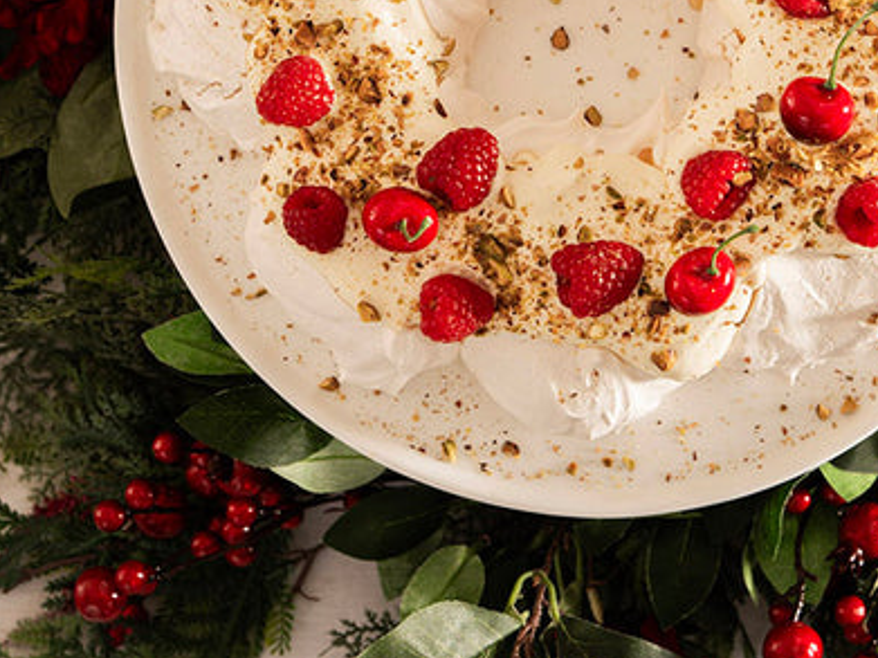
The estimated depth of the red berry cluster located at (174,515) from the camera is 73 cm.
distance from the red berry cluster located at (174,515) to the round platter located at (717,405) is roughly 22 cm
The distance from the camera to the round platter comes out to 68 cm.
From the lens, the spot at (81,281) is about 75 cm away.
